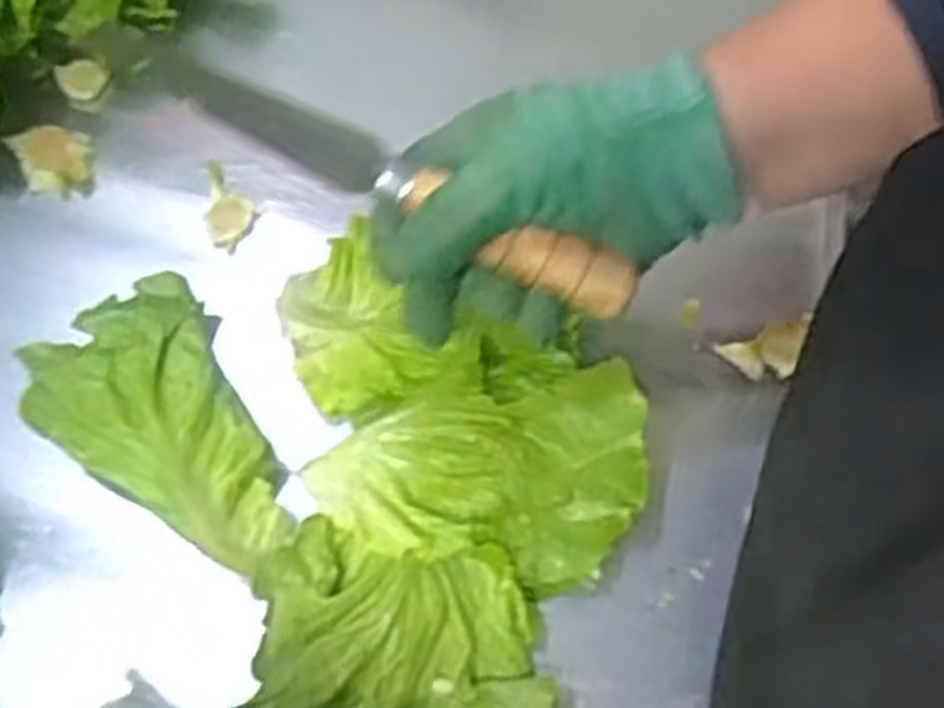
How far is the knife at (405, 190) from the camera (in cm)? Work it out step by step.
Edges: (147, 60), (632, 300)
Physical size parallel to the image plane ≈ 18.8 cm
Size in the image = √((632 - 147)² + (300 - 60)²) = 541 px
Focal length ≈ 1150 px
Depth = focal length · physical size / size in the image = 1150 · 18.8 / 541 = 40.0 cm
